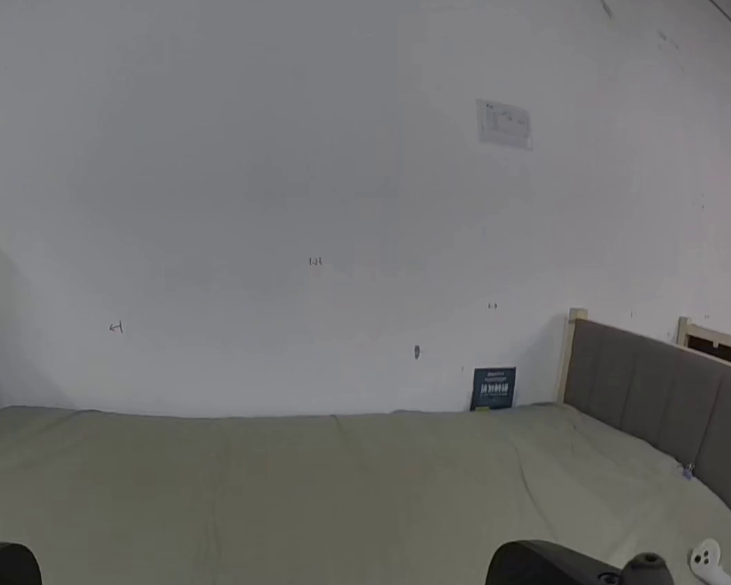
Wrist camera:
The camera depth at the point at (530,195) is 1.36 metres.
From the camera's viewpoint, the closer of the point at (222,393) and the point at (550,84) is the point at (222,393).
The front-to-back separation from the point at (260,140) back to the point at (479,301) is 0.19 metres.
In the comparison between the point at (146,444) and the point at (312,247), the closer to the camera is the point at (146,444).
The actual distance between the point at (222,393) and the point at (550,84) is close to 1.69 metres.
